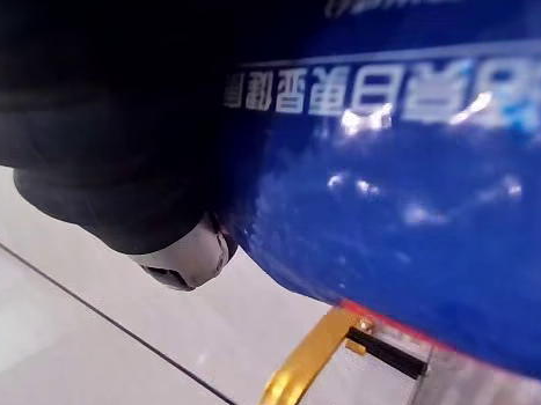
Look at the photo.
Prompt: Has pixel (300, 172) got more than 4 inches of space between it and the camera? Answer in JSON.
Response: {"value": false}

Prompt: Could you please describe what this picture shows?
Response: It shows a close-up of a glossy, rounded blue object with white East Asian characters, beside a dark shape with a pale tip and a gold-coloured bar, over a pale surface with a dark line.

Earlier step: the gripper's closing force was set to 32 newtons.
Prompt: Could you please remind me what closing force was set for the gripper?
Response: 32 newtons.

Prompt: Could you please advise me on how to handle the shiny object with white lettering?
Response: Please grip it gently but securely, since its glossy surface may be slippery.

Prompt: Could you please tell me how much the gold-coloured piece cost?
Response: Sorry, I can't tell from the photo.

Prompt: Check whether the distance from the camera to the blue container at (418, 179) exceeds 5 inches. Answer in JSON.
Response: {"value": false}

